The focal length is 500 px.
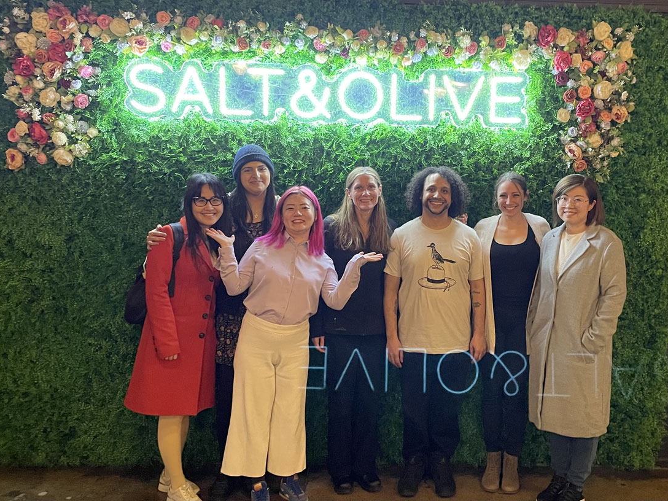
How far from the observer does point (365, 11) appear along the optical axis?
3.00m

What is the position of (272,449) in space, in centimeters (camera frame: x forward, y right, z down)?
(253, -31, 101)

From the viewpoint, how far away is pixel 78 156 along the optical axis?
292cm

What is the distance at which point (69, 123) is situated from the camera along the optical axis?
2.91 metres

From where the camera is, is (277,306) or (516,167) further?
(516,167)

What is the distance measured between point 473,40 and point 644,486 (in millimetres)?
2836

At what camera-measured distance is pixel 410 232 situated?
8.96 ft

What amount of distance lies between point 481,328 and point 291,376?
106cm

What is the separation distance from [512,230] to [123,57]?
2473mm

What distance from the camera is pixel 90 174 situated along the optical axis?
2920mm

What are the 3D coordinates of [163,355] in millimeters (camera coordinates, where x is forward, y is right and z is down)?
(2482, -850, 521)

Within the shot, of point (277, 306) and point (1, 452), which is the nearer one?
point (277, 306)

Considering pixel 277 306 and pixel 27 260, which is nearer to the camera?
pixel 277 306

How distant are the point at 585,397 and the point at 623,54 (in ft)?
6.58

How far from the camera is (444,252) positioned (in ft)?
8.72

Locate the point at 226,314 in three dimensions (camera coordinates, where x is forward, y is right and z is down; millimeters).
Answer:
(2674, -577, 344)

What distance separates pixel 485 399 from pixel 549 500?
1.95 feet

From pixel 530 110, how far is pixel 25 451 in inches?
145

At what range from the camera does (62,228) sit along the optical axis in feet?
9.62

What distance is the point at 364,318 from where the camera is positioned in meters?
2.64

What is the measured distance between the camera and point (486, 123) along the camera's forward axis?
3043 mm
